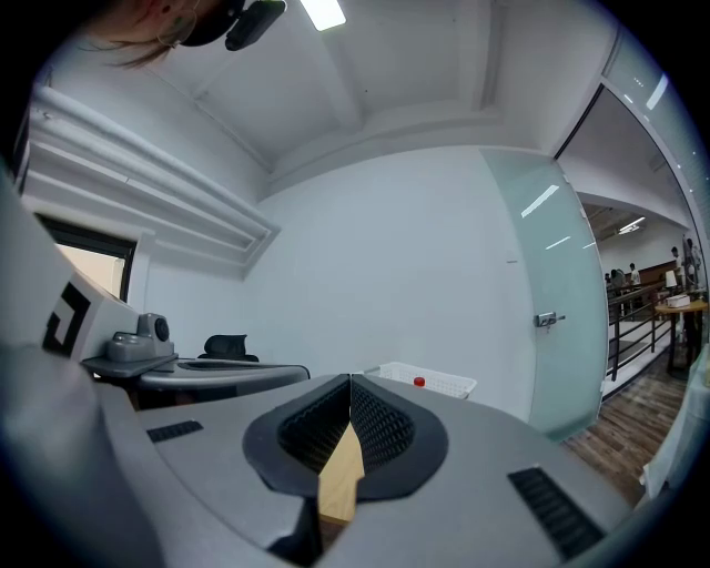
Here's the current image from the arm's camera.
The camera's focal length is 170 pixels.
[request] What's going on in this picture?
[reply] A wide-angle camera looks over a grey gripper with black textured fingers towards a white-walled room, with a white basket ahead and a glass door on the right leading to a wood-floored area where people are visible.
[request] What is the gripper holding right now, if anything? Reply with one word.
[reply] Nothing
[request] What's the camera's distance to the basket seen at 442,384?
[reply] Looking through the camera, the basket seen at 442,384 is about 0.49 m away.
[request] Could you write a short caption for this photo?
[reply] A fisheye view past a gripper into a white room with a frosted glass door.
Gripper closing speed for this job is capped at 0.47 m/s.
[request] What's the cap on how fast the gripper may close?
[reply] 0.47 m/s
